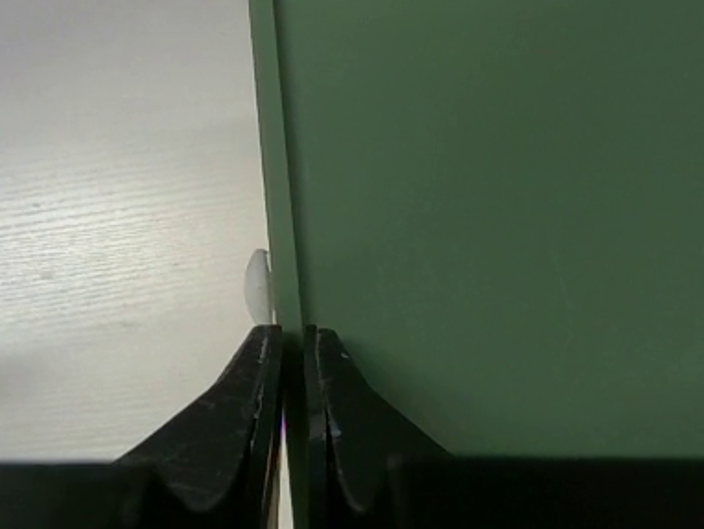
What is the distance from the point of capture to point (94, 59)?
378 millimetres

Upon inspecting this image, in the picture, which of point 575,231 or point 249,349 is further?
point 575,231

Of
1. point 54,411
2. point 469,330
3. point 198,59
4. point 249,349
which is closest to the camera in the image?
point 249,349

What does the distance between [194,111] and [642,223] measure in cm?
27.6

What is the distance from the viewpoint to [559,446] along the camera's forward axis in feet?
0.494

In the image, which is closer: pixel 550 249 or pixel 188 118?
pixel 550 249

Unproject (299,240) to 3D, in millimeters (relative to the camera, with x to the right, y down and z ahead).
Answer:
(-11, -5, 151)

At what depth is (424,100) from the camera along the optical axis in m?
0.152

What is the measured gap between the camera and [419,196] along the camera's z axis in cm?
15.2

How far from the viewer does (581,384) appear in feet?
0.495

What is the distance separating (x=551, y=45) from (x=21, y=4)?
1.092 ft

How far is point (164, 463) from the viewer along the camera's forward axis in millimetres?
78

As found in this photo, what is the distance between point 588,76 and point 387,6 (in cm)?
4.4

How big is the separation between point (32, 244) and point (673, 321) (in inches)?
12.35

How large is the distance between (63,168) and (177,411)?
0.460ft

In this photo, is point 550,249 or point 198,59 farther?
point 198,59

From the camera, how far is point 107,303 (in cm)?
36.2

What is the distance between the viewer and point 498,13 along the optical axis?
15.2 cm

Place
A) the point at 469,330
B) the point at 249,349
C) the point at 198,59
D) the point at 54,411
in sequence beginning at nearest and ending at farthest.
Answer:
the point at 249,349 → the point at 469,330 → the point at 54,411 → the point at 198,59

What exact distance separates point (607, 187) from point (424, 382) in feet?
0.179

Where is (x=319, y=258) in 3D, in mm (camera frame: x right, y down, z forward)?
(-7, -1, 151)

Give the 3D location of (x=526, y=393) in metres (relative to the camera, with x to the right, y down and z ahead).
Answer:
(0.035, 0.026, 0.150)

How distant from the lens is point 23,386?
35.5 centimetres
